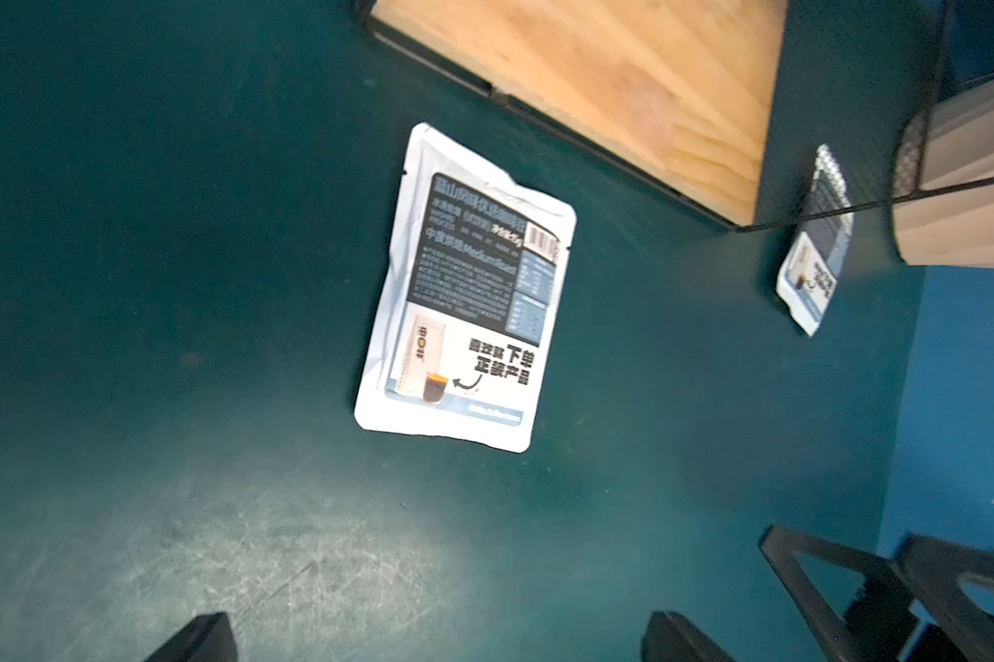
### Fingertips to the top board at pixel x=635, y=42: how far? No need to be exact.
About 271 millimeters.

